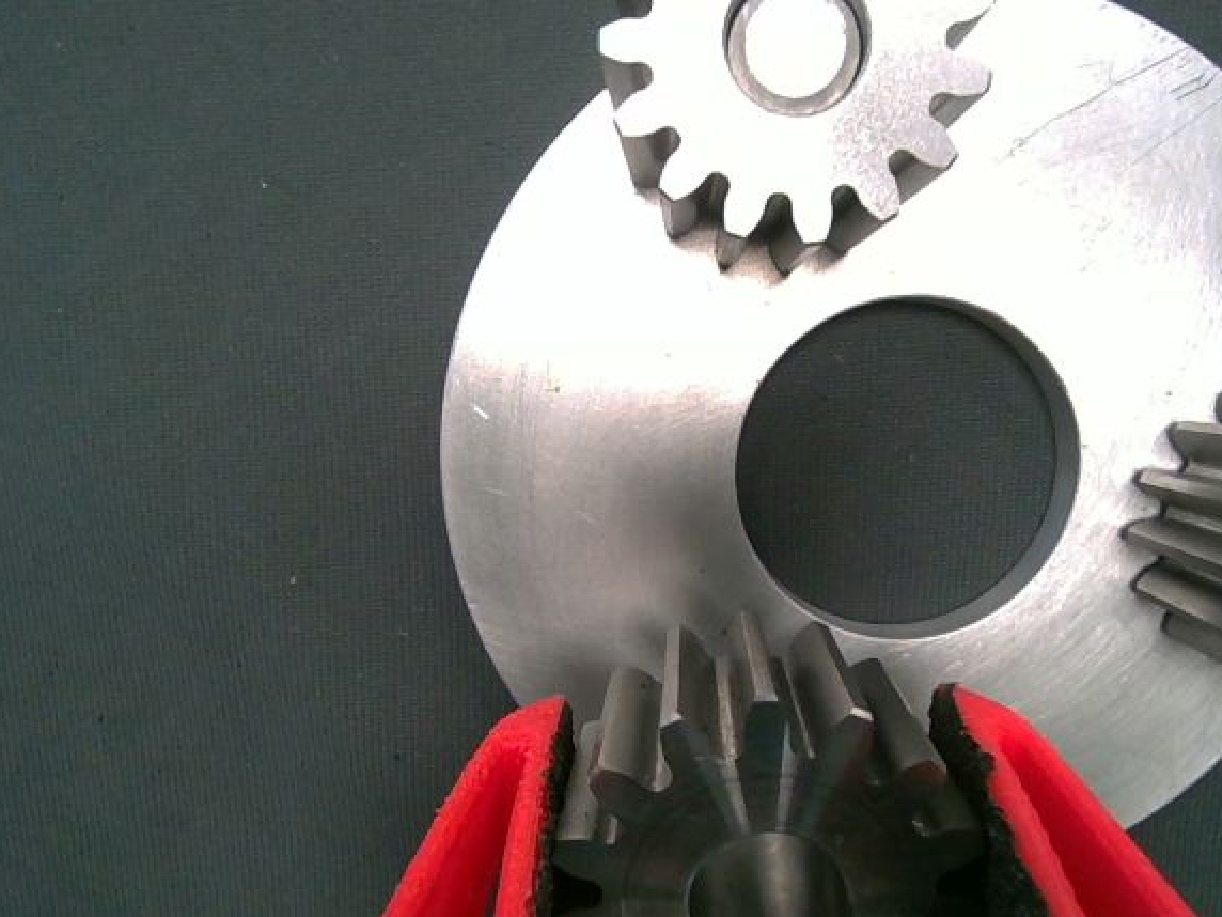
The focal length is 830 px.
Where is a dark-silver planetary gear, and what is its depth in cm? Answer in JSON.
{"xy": [765, 817], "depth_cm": 7.8}
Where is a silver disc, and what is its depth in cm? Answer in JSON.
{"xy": [1126, 214], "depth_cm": 11.4}
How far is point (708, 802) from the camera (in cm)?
7.8
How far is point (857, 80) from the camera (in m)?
0.086
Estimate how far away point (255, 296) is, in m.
0.121
